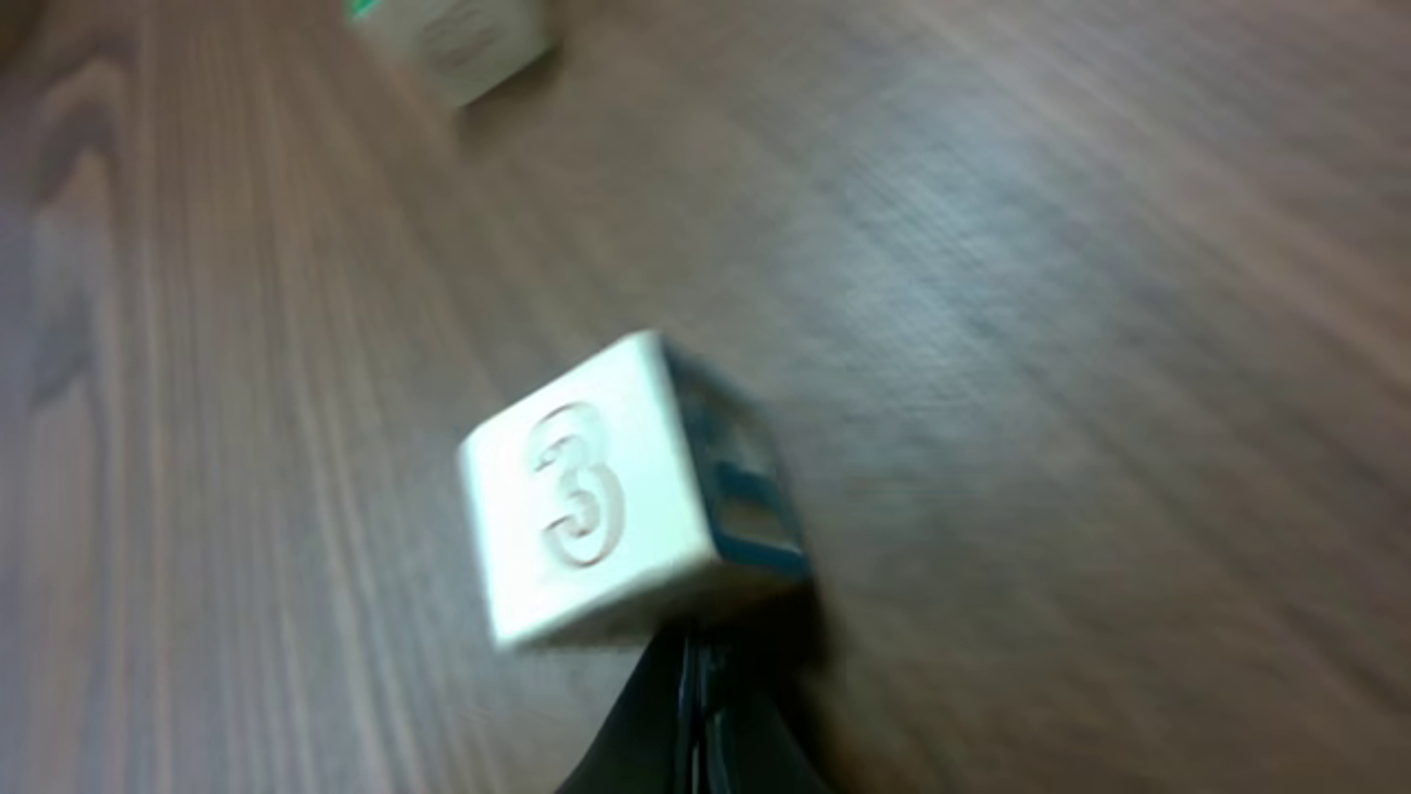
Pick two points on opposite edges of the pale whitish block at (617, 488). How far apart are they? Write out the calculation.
True span: about 4.2 cm
Edges: (471, 525), (771, 451)
Apparent span = sqrt((771 - 471)^2 + (525 - 451)^2) = 309 px
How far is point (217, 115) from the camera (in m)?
0.248
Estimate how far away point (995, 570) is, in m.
0.087
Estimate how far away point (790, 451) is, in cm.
10.6
